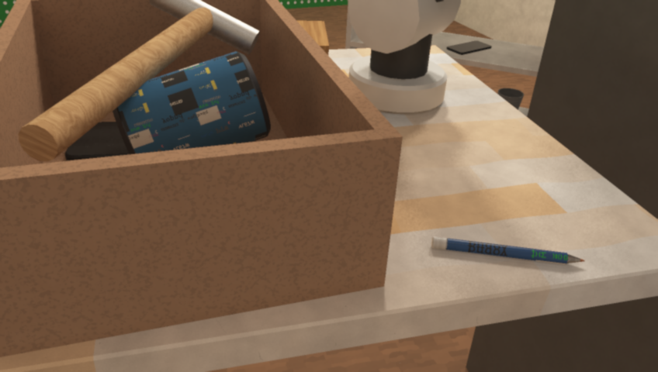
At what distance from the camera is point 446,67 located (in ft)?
2.668

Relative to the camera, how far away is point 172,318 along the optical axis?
1.201ft

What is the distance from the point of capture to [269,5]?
599 mm

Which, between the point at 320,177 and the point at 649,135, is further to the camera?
the point at 649,135

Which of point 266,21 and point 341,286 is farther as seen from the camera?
point 266,21

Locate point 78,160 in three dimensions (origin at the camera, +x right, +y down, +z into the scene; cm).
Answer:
(-13.4, -1.4, 30.6)

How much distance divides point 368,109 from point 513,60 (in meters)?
1.618

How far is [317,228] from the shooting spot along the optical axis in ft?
1.193

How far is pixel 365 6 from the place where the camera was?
0.631 metres

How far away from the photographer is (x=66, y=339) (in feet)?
1.145

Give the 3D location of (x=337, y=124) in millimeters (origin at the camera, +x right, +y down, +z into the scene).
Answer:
(6, -46, 426)

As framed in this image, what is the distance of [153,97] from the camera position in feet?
1.408

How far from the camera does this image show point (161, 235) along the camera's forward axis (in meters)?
0.332

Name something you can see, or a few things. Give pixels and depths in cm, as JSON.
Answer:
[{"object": "pen", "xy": [503, 250], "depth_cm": 43.9}, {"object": "hammer", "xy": [130, 76], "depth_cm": 42.1}, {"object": "can", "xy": [195, 108], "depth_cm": 43.1}]

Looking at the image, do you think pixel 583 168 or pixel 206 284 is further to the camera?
pixel 583 168

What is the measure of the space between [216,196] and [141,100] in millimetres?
143

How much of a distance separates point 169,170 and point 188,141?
12.9 centimetres

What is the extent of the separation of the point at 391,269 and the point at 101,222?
20.9cm
